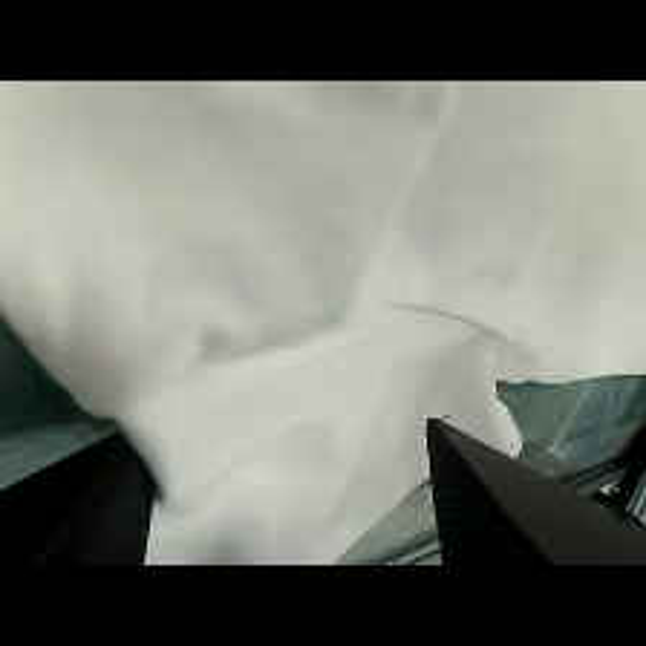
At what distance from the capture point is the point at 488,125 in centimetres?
19.1

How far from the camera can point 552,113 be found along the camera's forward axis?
20.8 cm

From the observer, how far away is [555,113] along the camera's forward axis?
209 millimetres

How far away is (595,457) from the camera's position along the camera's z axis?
1.744ft

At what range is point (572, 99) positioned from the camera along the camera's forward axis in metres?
0.210

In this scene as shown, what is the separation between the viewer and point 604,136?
0.235 meters

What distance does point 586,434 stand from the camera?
47.1 cm
